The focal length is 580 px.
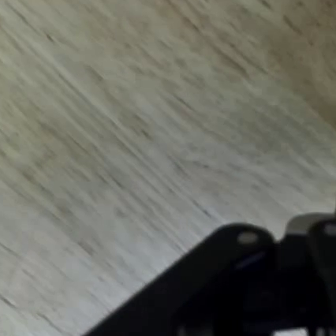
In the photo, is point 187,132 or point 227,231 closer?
point 227,231

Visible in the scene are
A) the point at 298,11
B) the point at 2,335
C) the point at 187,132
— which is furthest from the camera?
the point at 2,335

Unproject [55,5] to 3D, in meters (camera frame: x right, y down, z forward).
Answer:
(-0.041, -0.060, 0.223)

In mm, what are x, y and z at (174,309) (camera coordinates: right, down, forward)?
(1, 24, 103)

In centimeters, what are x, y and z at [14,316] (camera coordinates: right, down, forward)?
(-6.4, 6.3, 26.5)

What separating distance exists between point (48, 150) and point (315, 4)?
118mm

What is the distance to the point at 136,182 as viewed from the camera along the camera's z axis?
0.773 ft

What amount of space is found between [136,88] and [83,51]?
2.4 cm

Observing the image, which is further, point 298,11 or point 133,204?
point 133,204

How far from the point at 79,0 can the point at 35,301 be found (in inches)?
4.99

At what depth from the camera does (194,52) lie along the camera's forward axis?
21.6 centimetres

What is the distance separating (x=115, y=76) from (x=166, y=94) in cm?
2.0

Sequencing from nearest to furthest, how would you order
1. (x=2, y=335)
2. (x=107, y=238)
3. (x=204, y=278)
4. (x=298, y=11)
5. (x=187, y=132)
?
(x=204, y=278) < (x=298, y=11) < (x=187, y=132) < (x=107, y=238) < (x=2, y=335)

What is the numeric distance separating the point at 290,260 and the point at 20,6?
0.155 metres

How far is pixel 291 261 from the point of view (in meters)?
0.119

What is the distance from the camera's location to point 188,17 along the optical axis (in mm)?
213

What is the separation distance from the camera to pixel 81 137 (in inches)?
9.26

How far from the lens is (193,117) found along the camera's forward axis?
0.731ft

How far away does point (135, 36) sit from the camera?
0.719ft

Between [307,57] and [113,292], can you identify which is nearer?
[307,57]

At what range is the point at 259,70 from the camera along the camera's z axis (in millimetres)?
212

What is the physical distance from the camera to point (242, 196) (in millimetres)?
227

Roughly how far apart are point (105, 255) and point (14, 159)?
5.3 cm
